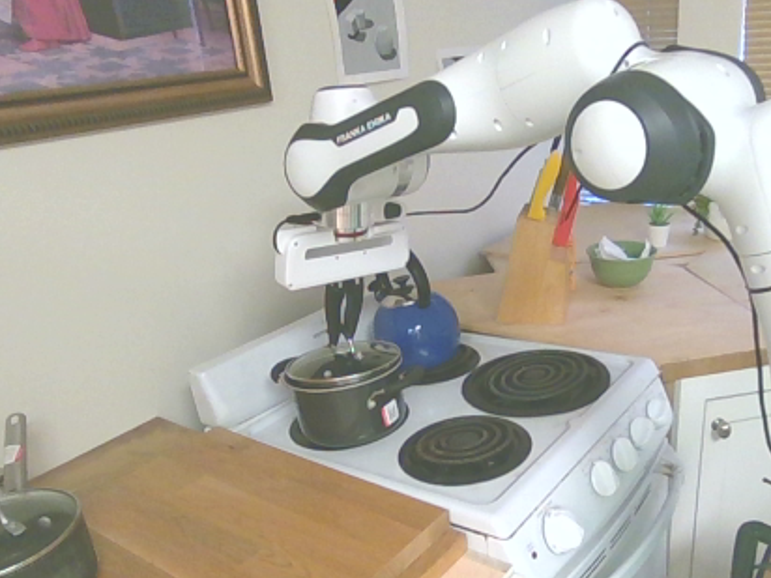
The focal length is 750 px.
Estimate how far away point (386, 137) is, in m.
0.76
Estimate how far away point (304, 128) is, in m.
0.84
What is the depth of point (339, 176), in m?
0.81
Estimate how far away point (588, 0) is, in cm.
64.5
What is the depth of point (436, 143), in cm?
74.2
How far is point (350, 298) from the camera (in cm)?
105.9
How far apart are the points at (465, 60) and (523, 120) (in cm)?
8.7
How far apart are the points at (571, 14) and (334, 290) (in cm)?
51.8
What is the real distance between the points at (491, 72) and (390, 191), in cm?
23.6
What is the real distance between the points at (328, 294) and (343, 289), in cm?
2.3
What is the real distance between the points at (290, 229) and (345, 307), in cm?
14.3
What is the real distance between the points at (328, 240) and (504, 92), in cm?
37.8
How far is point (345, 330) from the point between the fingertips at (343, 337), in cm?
2.0
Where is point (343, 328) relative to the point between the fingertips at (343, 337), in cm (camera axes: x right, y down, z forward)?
0.3, -1.3, -2.0
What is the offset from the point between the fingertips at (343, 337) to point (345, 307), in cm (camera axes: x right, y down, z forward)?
0.7, -4.2, -3.0
